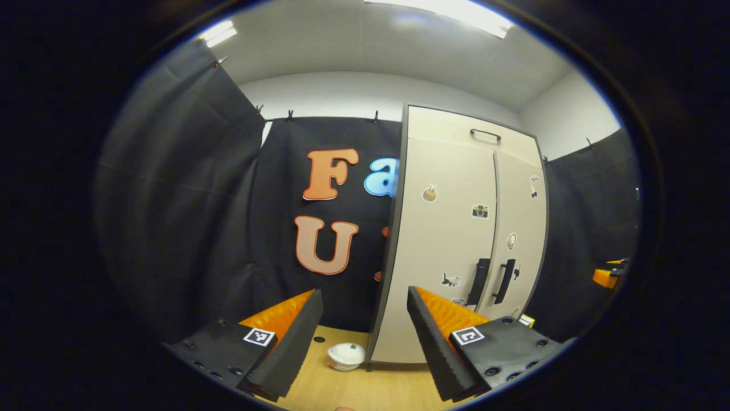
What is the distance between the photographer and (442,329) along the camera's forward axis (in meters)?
0.07

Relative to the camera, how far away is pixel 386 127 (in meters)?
0.99

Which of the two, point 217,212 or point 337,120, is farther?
point 337,120

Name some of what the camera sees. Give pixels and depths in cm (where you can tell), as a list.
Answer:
- tall beige shoe cabinet (456, 240): 41.7 cm
- small white bowl (346, 355)

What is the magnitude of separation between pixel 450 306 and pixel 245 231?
951 millimetres

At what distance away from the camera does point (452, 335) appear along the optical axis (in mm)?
62

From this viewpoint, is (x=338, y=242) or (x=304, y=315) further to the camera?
(x=338, y=242)

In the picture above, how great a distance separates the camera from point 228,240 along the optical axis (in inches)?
26.13

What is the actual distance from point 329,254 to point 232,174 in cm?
65.4

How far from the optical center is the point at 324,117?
1.02 metres

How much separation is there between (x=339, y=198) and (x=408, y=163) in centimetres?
49.5

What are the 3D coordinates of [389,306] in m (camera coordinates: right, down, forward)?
(0.065, 0.290, 0.409)

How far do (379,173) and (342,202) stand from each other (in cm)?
24.6

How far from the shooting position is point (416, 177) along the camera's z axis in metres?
0.45

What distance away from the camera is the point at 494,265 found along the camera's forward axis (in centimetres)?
38.3

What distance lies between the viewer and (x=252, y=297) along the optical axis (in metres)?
0.73

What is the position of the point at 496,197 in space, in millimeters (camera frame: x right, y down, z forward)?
(379, -34, 423)

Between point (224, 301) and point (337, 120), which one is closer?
point (224, 301)
